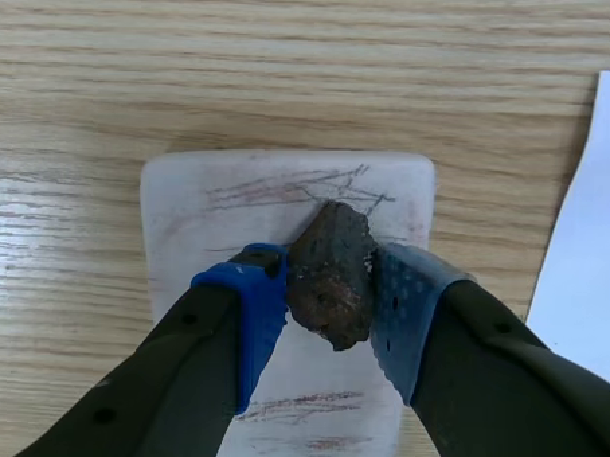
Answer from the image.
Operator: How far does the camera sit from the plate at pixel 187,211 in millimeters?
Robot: Maybe 112 millimeters.
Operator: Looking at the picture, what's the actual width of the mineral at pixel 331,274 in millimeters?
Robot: My estimate is 20 millimeters.
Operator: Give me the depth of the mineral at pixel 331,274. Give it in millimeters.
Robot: It's 124 millimeters away.
